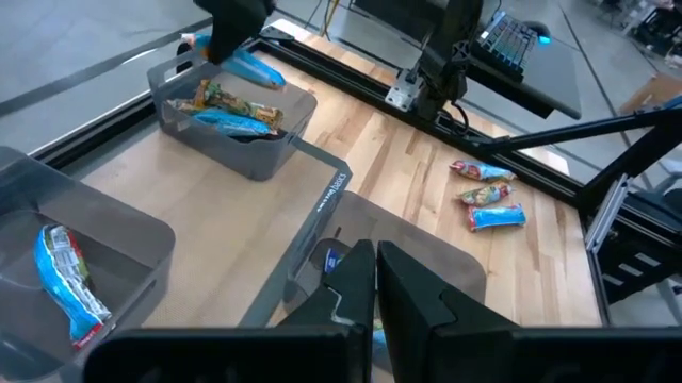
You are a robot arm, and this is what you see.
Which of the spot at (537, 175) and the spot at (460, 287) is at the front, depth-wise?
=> spot at (460, 287)
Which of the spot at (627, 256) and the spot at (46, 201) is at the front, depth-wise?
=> spot at (46, 201)
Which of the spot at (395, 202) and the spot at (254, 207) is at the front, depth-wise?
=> spot at (254, 207)
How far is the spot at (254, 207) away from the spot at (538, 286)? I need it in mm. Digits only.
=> 425
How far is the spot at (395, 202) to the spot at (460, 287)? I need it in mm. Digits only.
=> 170
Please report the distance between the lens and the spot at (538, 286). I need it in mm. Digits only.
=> 507
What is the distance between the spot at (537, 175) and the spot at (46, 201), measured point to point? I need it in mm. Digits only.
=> 769
